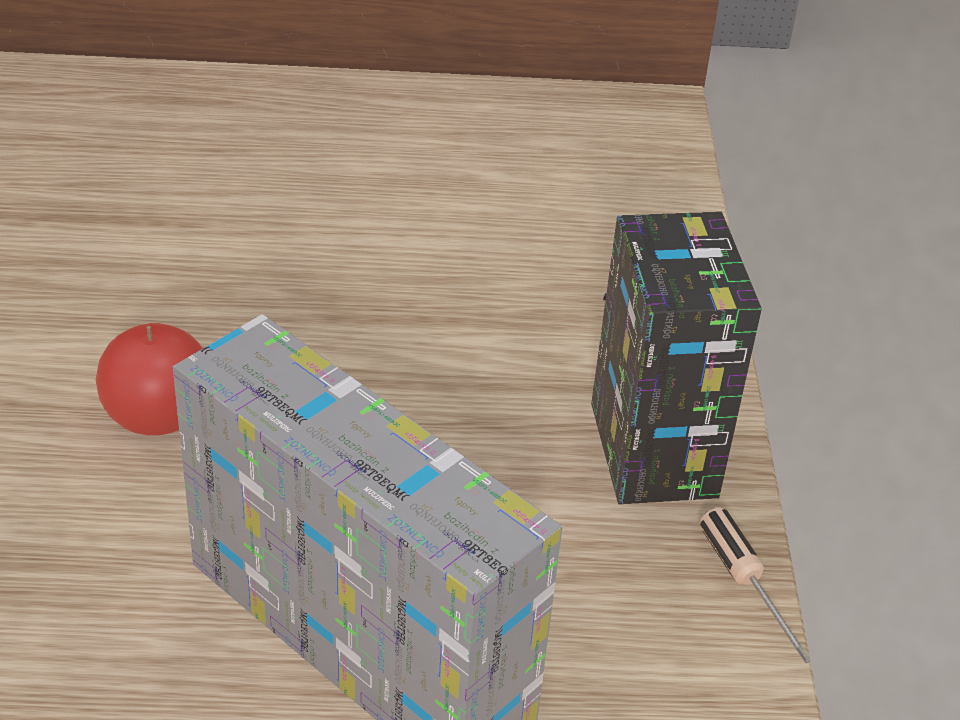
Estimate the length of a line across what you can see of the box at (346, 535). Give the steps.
Real size ~ 23.9 cm
Edge pixels: (178, 417), (542, 674)
Apparent size = sqrt((542 - 178)**2 + (674 - 417)**2) = 446 px
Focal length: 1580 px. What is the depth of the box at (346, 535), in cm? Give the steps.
Distance from the camera = focal length * real size / apparent size = 1580 * 23.9 / 446 = 84.7 cm
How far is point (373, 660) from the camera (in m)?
0.829
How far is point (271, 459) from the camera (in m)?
0.802
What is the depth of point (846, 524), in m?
2.108
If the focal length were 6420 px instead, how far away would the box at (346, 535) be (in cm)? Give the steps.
Distance from the camera = focal length * real size / apparent size = 6420 * 23.9 / 446 = 344.0 cm
